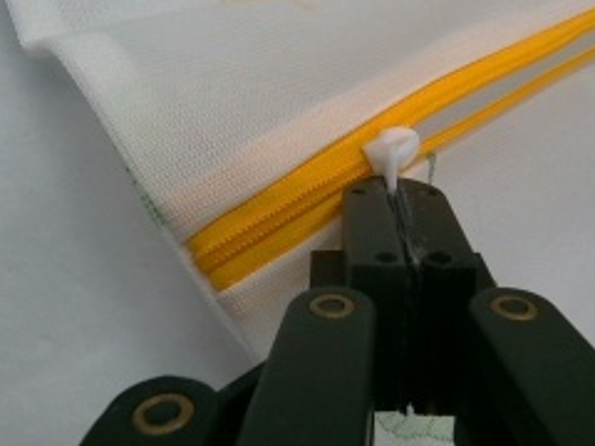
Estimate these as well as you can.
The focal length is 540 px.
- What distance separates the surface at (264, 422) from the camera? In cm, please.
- The camera is 6 centimeters from the surface at (264, 422).
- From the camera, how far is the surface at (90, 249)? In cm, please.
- The depth is 13 centimeters.
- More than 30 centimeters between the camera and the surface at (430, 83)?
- No
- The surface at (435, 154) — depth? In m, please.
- Close to 0.16 meters.
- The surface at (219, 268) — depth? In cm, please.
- I'd say 11 centimeters.
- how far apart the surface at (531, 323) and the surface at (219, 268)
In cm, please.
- I get 6 centimeters.
